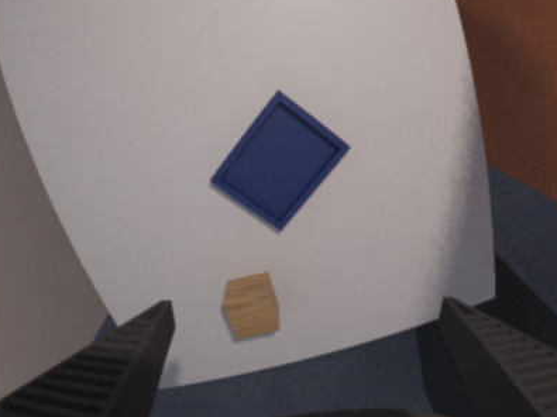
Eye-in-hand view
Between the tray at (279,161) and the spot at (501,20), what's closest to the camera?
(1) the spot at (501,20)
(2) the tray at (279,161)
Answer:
2
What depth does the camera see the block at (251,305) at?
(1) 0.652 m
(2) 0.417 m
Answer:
2
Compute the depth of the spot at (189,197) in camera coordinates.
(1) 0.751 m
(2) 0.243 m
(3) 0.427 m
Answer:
3
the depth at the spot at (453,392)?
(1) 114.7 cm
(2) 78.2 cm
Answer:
1
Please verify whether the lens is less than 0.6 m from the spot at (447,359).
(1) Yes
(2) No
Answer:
2
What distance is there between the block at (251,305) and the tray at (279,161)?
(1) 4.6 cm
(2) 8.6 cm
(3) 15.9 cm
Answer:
3
